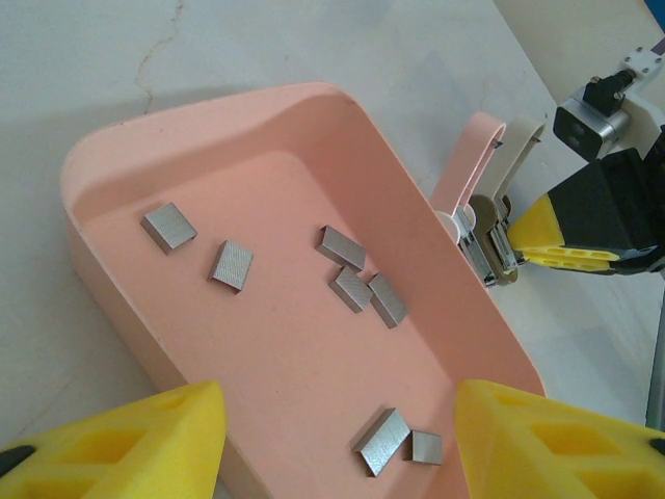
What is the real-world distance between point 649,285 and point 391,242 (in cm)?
47.1

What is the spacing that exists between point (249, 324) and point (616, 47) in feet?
2.10

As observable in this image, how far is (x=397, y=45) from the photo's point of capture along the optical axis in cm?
32.7

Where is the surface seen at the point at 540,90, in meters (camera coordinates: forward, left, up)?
(0.532, -0.273, 0.207)

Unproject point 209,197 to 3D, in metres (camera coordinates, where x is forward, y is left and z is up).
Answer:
(0.167, 0.051, 0.021)

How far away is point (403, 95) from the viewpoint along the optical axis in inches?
11.93

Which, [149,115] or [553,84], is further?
[553,84]

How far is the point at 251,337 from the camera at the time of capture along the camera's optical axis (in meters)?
0.16

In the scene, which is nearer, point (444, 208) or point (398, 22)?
point (444, 208)

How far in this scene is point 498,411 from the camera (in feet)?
0.24

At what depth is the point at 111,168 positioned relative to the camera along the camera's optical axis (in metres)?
0.12

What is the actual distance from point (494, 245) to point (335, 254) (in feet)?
0.46

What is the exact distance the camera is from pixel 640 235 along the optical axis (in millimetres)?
232

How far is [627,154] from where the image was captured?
24.5 cm

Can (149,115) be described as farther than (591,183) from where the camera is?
No

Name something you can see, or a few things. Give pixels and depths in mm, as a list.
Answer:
- salmon-pink tray (281,125): 182 mm
- stapler (480,198): 280 mm

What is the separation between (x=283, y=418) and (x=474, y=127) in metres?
0.17

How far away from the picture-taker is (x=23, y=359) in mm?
113
